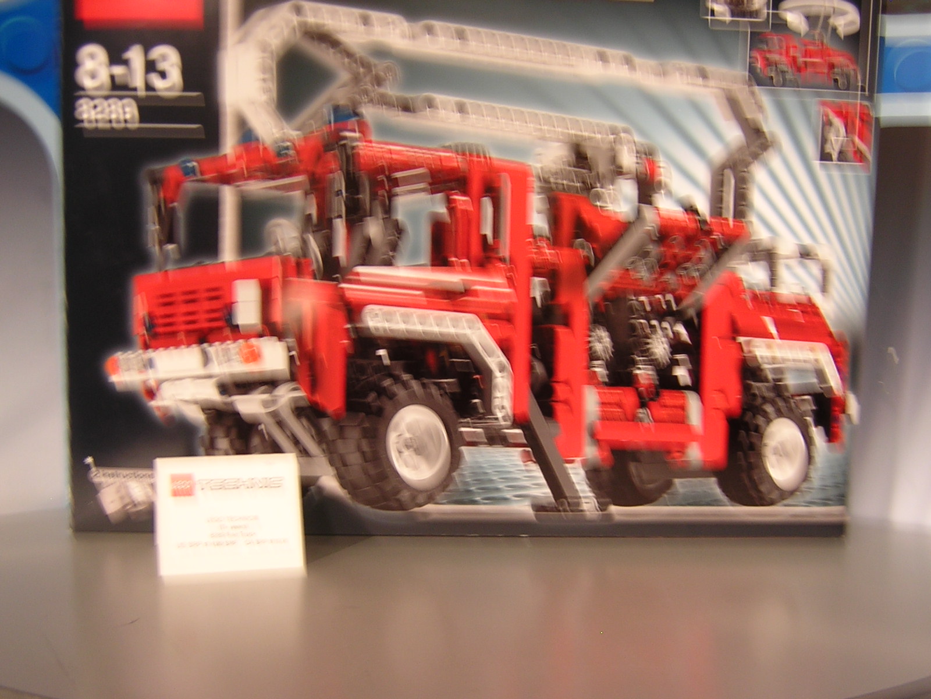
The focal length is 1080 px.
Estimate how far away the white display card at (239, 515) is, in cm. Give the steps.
Endpoints: (155, 515), (302, 515)
Real span ≈ 8.2 cm
Span in the image = 302 − 155 = 147 px
Distance from the camera = focal length × real span / span in the image = 1080 × 8.2 / 147 = 60.2 cm
